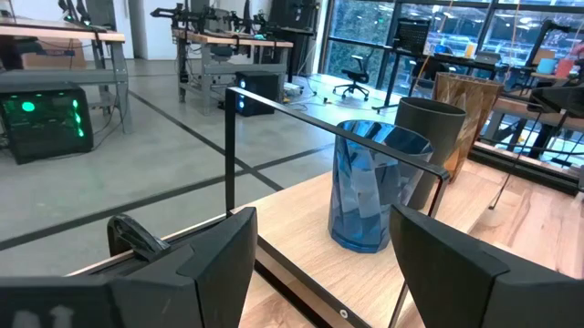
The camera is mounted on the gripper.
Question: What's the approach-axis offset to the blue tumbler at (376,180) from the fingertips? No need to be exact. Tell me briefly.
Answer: 13 centimeters.

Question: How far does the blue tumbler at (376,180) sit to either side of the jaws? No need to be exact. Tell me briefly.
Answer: Something like 6 centimeters right.

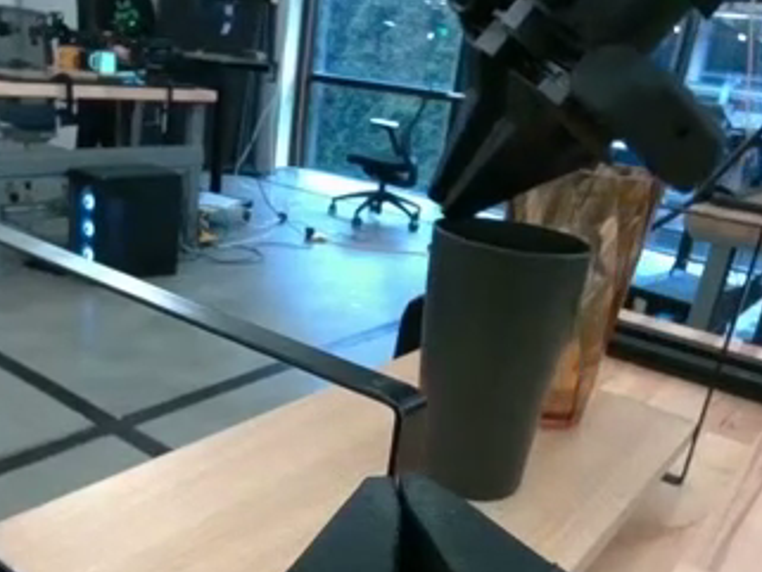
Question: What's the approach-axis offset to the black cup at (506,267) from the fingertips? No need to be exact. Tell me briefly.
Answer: 23 centimeters.

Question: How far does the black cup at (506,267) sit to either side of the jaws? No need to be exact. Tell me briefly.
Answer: Something like 7 centimeters right.

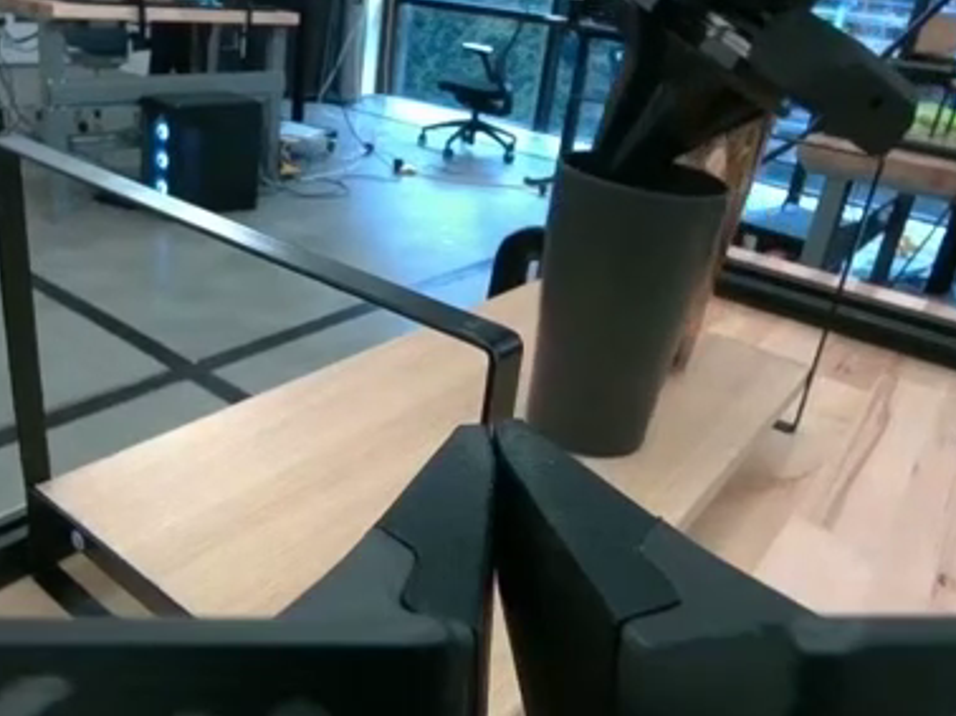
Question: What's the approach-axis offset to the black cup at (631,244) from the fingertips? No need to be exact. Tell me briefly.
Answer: 23 centimeters.

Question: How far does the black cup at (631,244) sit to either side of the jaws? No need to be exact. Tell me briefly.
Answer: Something like 8 centimeters right.

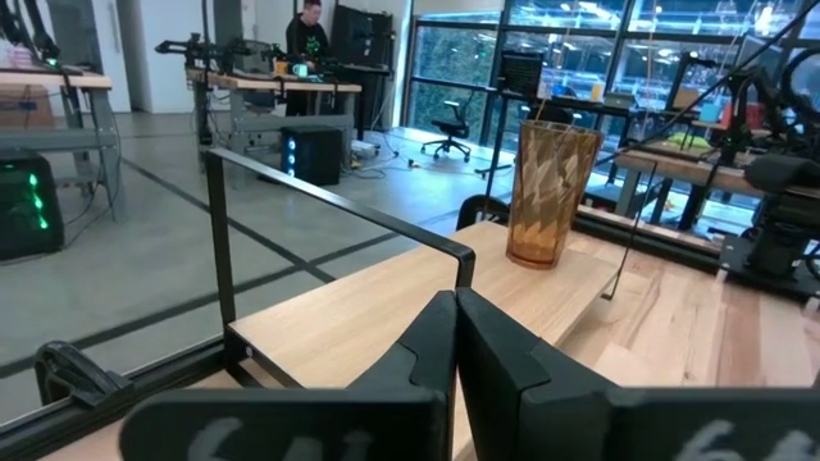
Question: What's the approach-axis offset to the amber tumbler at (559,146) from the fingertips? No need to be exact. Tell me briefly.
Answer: 34 centimeters.

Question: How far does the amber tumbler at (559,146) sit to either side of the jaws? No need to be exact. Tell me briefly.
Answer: Something like 14 centimeters right.

